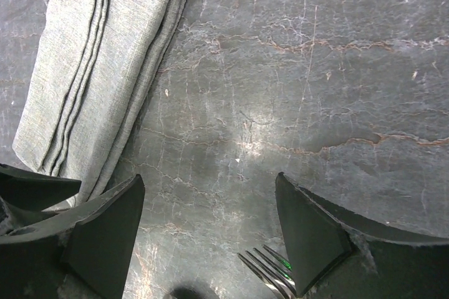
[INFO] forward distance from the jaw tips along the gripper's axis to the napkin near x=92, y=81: 13.1 cm
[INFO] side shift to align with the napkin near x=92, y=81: left: 11.2 cm
